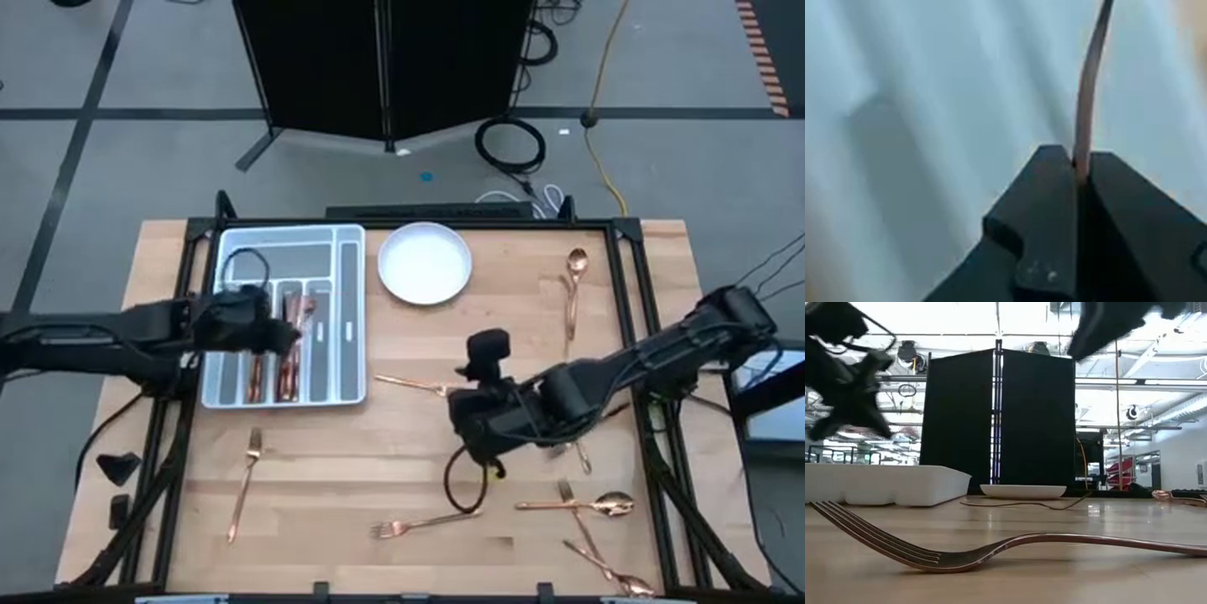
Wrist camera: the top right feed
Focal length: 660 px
Depth order question: does the tray seen at [873, 7] come after the point at [1114, 239] going away from the camera? True or false?
Answer: True
Which is the more faraway one, the point at [1189, 262] or the point at [1006, 4]?
Answer: The point at [1006, 4]
how far is it the tray seen at [873, 7] to the point at [906, 180]
Report lengths in cm.
Answer: 5.4 cm
Out of the point at [1091, 194] and the point at [906, 180], which is closer in?
Answer: The point at [1091, 194]
What distance is the point at [903, 47] from the camera at in cm?
Answer: 20.7 cm
